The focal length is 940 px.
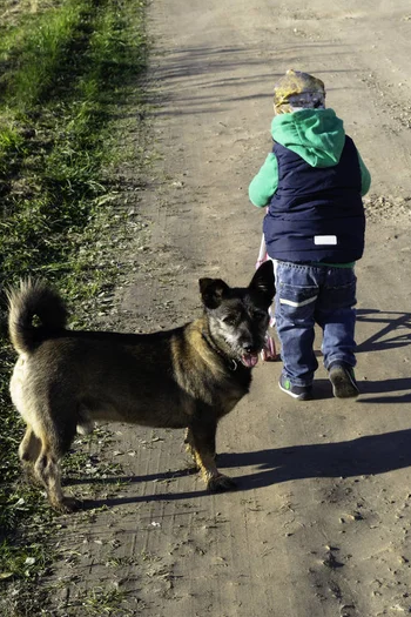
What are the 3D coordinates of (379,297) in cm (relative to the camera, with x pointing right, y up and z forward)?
(129, 8, 694)

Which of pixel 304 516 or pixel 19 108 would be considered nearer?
pixel 304 516

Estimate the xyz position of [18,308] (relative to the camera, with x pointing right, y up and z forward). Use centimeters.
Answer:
(-95, 0, 476)

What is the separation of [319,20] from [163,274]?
1069 centimetres

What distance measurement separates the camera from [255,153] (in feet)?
34.2

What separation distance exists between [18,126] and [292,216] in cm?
653

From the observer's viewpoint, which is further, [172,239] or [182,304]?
[172,239]

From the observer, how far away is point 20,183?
9388 mm

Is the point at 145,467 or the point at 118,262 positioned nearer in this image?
the point at 145,467

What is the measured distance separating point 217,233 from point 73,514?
4133mm

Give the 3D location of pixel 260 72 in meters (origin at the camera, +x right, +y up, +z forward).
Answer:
(0.80, 3.47, 13.81)

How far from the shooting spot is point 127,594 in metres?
4.08

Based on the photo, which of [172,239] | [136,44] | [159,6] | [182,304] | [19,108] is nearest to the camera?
[182,304]

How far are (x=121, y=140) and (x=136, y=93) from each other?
226 cm

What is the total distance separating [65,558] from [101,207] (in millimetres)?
5282

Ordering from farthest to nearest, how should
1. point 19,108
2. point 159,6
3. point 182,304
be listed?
point 159,6 > point 19,108 > point 182,304

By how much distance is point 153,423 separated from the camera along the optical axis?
501 centimetres

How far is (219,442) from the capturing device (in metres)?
5.40

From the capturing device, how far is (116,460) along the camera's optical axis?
205 inches

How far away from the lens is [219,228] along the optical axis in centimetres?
852

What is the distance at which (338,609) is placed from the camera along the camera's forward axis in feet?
12.8

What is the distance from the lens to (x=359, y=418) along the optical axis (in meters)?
5.45

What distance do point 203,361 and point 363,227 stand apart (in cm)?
137
